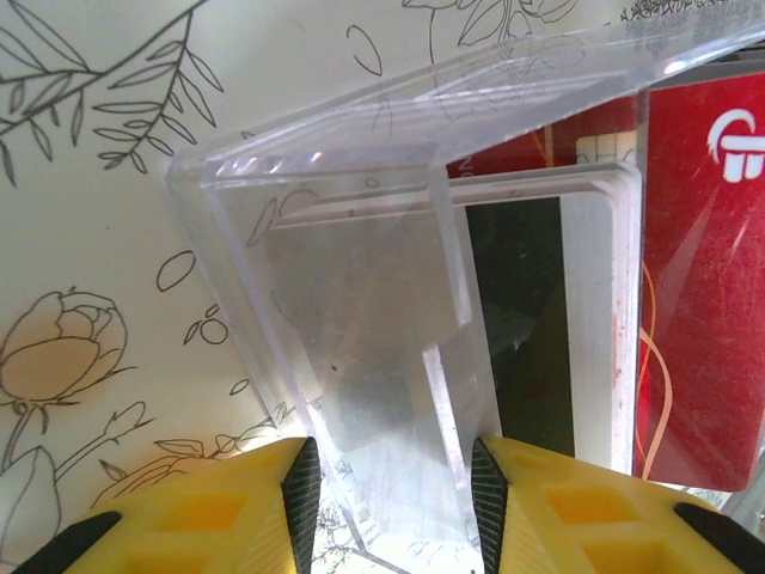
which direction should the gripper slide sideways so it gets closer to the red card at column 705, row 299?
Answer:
right
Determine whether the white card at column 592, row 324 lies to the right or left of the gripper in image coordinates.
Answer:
right
